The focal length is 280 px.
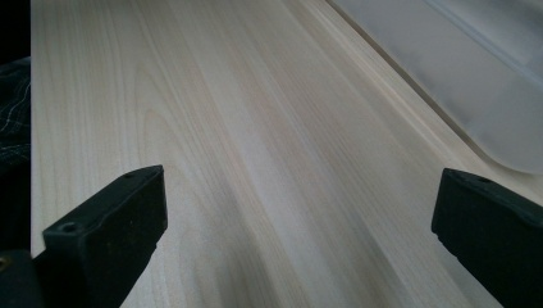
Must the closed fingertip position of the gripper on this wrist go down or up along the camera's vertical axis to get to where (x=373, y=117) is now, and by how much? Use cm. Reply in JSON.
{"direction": "up", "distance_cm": 2.8}

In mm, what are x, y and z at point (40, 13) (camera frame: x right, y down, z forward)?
(-202, -123, 242)

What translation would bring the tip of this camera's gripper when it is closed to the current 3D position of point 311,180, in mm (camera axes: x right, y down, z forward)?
(12, 7, 31)

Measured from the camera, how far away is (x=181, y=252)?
0.425ft

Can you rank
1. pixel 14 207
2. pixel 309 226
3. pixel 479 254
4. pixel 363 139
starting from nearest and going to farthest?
pixel 479 254 → pixel 309 226 → pixel 363 139 → pixel 14 207

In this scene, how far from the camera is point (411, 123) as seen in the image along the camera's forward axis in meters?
0.157

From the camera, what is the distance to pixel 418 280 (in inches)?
4.59

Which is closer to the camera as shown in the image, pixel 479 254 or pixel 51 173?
pixel 479 254

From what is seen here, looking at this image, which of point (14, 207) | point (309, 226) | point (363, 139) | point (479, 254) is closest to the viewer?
point (479, 254)

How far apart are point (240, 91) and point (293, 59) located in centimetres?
4.5

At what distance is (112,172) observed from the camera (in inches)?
6.08

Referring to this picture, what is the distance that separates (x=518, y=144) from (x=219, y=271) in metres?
0.147

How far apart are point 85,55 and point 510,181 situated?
11.11 inches

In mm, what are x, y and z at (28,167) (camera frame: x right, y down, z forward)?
(-177, 10, 202)

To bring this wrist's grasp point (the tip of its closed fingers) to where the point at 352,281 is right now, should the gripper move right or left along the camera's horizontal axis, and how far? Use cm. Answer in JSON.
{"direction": "right", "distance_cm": 2.6}

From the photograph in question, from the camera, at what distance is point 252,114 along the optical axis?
0.551 ft

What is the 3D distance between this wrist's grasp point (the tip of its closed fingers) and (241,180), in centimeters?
4.3

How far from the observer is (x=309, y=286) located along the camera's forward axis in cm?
11.9

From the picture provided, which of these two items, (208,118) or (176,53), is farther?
(176,53)

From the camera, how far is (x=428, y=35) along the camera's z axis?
0.470 feet

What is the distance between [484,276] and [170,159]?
0.142m

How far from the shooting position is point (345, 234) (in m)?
0.129

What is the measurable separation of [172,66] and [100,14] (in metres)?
0.102

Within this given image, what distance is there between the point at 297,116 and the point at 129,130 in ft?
0.335

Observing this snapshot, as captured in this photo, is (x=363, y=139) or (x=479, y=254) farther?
(x=363, y=139)

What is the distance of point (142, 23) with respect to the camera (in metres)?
0.225

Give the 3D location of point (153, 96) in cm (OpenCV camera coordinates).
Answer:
(-7.7, -3.7, 18.2)
